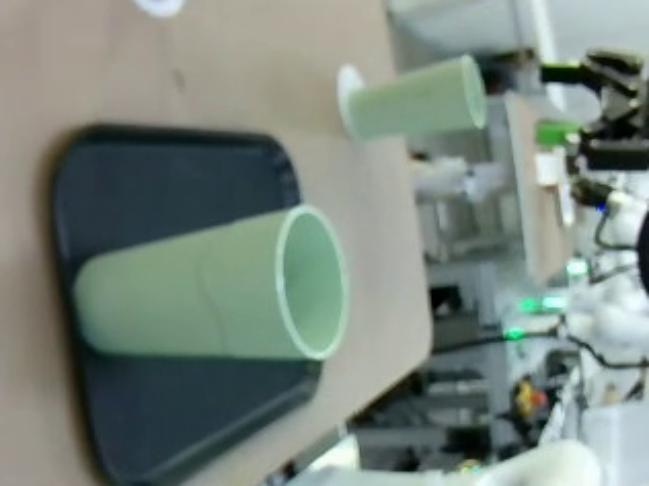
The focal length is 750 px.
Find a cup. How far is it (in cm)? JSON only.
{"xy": [251, 288], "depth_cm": 39.0}
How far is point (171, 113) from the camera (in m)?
0.589
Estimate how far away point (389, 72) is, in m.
1.078
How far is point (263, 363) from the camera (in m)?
0.674
